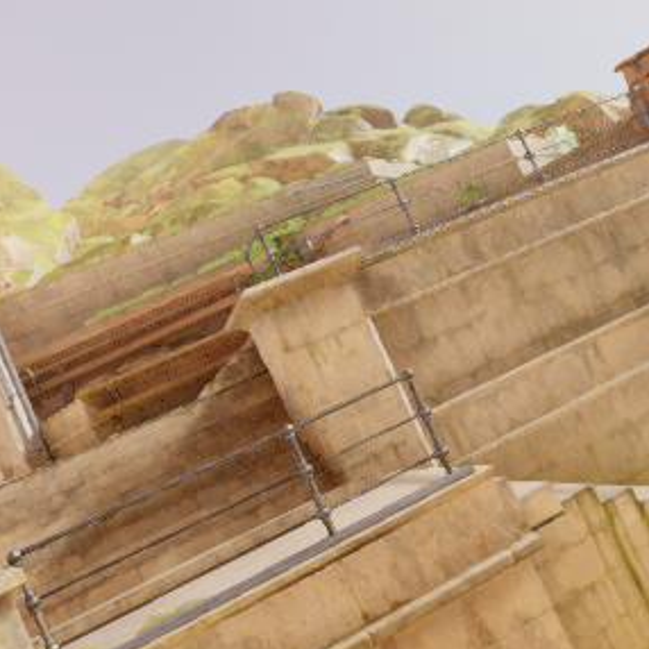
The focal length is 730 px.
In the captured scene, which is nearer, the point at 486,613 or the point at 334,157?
the point at 486,613

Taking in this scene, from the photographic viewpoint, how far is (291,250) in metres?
17.2

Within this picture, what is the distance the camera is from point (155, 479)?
8899 millimetres

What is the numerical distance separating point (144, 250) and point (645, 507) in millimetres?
14521

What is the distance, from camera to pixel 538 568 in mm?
6085

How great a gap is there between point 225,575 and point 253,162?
2299 centimetres

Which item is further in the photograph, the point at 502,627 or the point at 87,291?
the point at 87,291

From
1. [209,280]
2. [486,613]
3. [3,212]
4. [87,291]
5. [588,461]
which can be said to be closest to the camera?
[486,613]

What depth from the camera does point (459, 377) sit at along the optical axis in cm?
936

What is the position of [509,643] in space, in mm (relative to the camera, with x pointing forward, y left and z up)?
(5834, -1506, -2605)

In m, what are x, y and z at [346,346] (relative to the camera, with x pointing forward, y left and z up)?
(8.40, -0.25, -0.27)

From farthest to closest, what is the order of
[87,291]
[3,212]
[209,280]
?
[3,212]
[87,291]
[209,280]

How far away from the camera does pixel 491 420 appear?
9123mm

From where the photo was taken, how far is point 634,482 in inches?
370

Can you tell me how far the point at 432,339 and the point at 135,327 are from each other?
9.59 m

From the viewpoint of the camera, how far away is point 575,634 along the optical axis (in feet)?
19.8

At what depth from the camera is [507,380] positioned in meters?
9.26

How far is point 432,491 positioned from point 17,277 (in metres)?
17.6

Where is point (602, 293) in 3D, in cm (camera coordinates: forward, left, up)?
(1013, -387, 41)

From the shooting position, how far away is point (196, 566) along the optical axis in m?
7.44

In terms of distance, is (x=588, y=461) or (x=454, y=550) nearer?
(x=454, y=550)

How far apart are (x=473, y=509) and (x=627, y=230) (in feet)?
20.1

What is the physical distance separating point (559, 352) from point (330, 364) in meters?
3.25
